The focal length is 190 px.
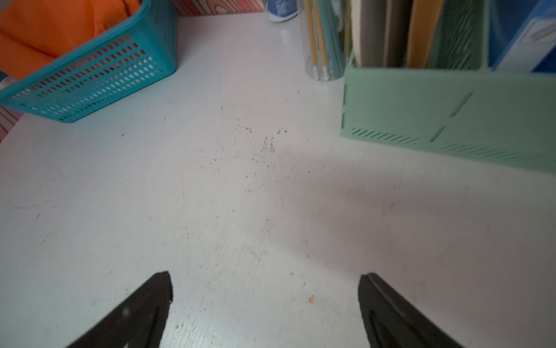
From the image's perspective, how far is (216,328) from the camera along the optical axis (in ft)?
0.634

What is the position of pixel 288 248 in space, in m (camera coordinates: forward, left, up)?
(0.203, -0.018, -0.072)

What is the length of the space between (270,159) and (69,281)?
314mm

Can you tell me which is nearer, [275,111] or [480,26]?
[480,26]

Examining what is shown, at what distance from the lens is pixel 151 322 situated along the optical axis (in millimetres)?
77

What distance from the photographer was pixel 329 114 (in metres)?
0.249

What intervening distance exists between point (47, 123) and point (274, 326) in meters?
0.634

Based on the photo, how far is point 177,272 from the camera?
226 millimetres

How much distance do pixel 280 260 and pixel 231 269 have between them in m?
0.055

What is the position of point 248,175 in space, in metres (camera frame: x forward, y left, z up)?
(0.249, 0.030, -0.002)

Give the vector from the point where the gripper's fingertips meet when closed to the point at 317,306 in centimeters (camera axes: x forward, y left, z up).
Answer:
(8.3, -4.2, -6.2)

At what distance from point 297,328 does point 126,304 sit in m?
0.157

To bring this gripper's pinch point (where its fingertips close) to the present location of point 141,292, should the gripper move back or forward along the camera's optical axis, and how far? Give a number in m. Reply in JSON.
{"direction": "back", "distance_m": 0.021}

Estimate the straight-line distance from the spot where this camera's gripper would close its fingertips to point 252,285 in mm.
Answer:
119

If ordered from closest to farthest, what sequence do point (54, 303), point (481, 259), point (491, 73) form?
point (491, 73) < point (481, 259) < point (54, 303)

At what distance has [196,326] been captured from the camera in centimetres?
19.9

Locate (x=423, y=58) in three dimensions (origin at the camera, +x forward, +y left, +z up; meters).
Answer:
(0.142, -0.111, 0.079)

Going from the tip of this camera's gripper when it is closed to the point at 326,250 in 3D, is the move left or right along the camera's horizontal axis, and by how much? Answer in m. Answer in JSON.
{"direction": "right", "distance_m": 0.054}

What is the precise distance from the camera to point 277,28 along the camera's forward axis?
1.142 feet

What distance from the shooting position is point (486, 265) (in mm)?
157

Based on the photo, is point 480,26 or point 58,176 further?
point 58,176

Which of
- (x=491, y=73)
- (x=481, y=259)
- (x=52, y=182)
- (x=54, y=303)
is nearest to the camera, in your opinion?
(x=491, y=73)

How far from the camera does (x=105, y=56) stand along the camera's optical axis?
0.318 metres

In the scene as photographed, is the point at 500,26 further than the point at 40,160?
No

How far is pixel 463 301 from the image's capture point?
0.501 feet

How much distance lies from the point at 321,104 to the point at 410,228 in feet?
0.545

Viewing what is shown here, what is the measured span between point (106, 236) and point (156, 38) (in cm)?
30.2
